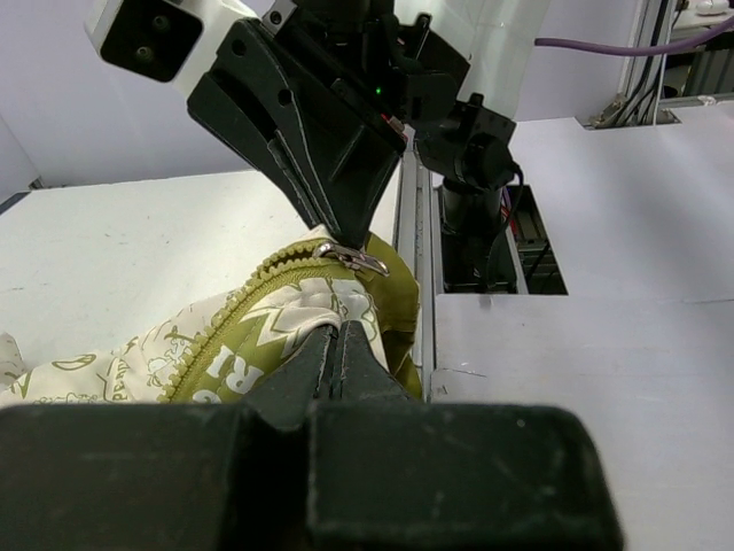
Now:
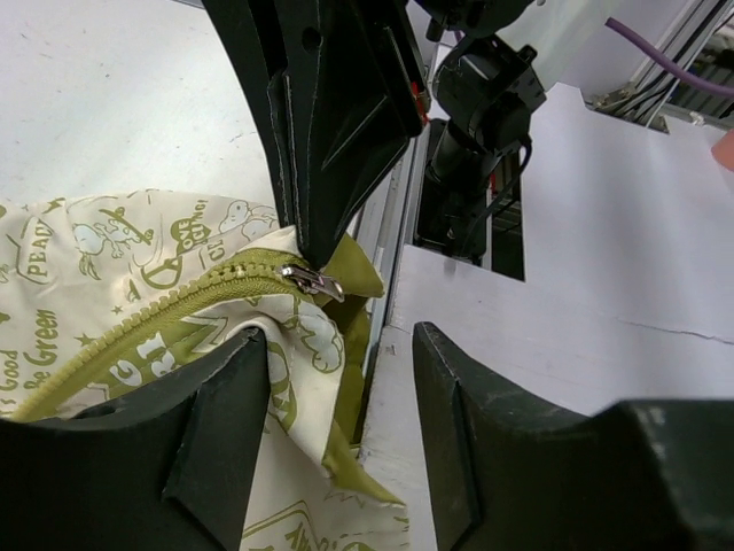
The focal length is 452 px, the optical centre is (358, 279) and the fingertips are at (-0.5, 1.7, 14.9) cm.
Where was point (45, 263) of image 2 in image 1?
[124, 389]
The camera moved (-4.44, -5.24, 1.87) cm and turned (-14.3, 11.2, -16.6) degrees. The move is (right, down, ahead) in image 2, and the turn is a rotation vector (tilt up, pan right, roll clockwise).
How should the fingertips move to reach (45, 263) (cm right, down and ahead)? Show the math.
Same point in image 1: (124, 389)
Lens distortion: small
Corrected for the turn = (124, 389) rotated by (14.3, -11.2, 16.6) degrees = (-7, 189)
Disparity in y = 189 − 263 = -74 px
Pixels from centre = 189 − 279 = -90 px
Depth = (focal length × move down − pixels from centre × move ahead) / disparity = (452 × (-5.24) − (-90) × 1.87) / (-74) = (-2368.48 − (-168.3)) / (-74) = -2200.18 / (-74) = 29.7 cm
Right of the camera ≈ -20.9 cm
Down from the camera ≈ -1.1 cm
From the fingertips = (right, down, depth) − fingertips = (-20.9, -1.1, 29.7) − (-0.5, 1.7, 14.9) = (-20.4, -2.8, 14.8) cm
Would the fingertips close on that exact spot? no
